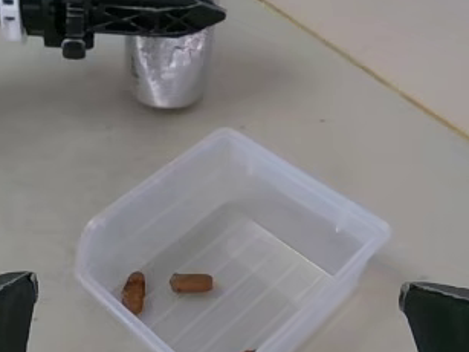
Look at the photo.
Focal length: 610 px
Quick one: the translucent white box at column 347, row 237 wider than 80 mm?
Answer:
yes
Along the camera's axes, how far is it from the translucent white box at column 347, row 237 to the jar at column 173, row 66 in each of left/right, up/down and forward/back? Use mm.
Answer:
82 mm left; 99 mm up; 66 mm forward
